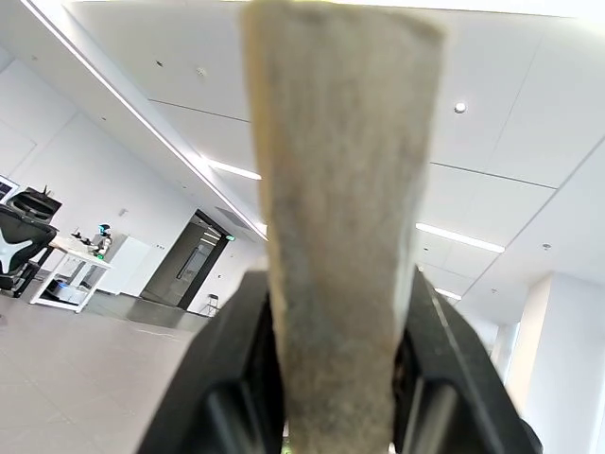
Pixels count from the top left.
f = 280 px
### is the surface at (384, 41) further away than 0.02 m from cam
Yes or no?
Yes

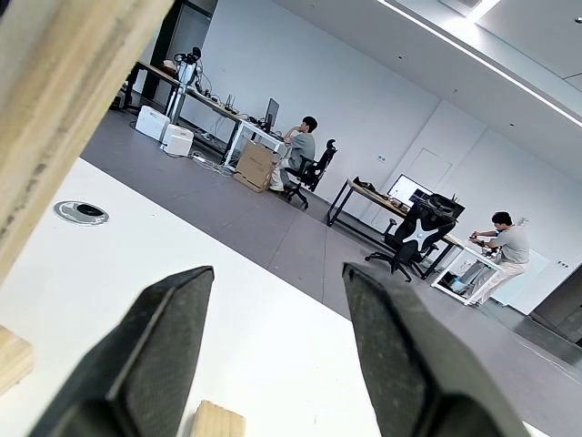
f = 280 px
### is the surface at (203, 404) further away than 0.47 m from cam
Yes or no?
No

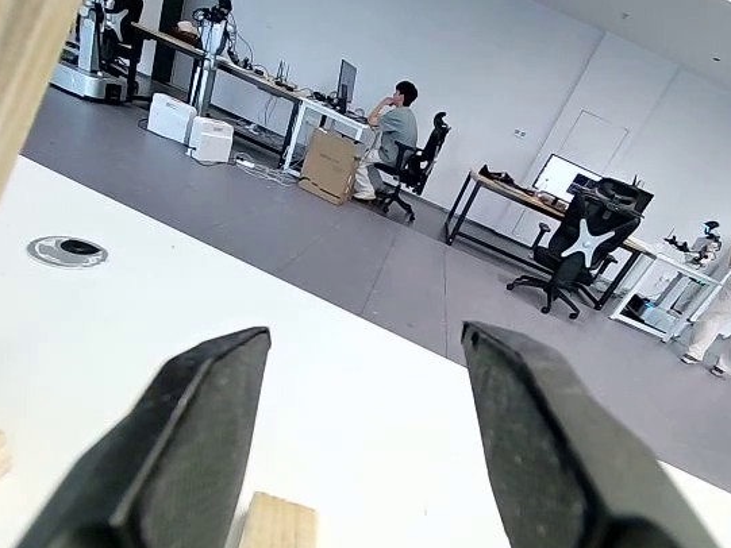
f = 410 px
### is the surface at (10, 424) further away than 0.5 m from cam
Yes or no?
No

